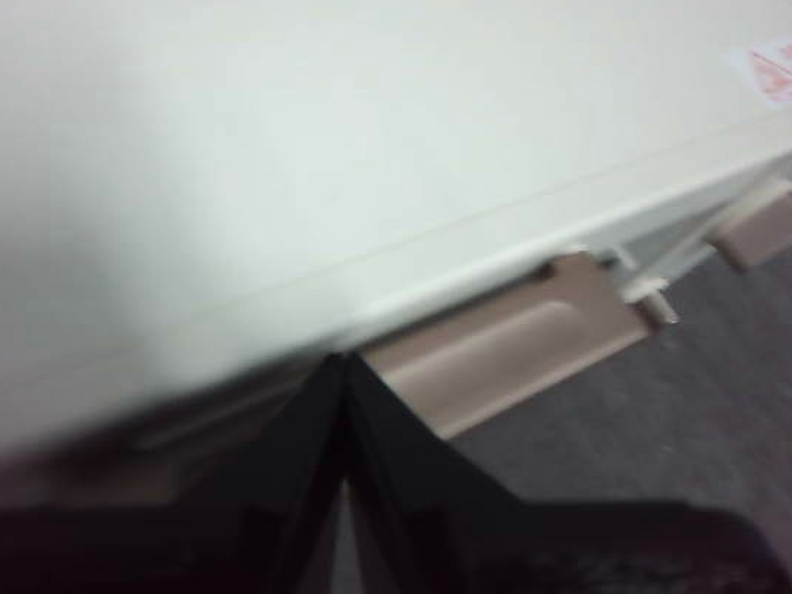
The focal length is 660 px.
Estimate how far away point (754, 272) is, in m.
0.451
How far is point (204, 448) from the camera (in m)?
0.125
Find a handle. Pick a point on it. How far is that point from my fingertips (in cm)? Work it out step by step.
Where the fingertips would meet: at (347, 403), depth ≈ 12.3 cm
Handle: at (509, 345), depth ≈ 14.9 cm
Ahead = object depth − fingertip depth = 14.9 − 12.3 = 2.6 cm
Right of the fingertips ≈ 3.6 cm
Down from the fingertips ≈ -0.7 cm
Total distance = √(ahead² + right² + down²) = √(2.6² + 3.6² + (-0.7)²) = 4.5 cm
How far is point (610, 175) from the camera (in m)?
0.164
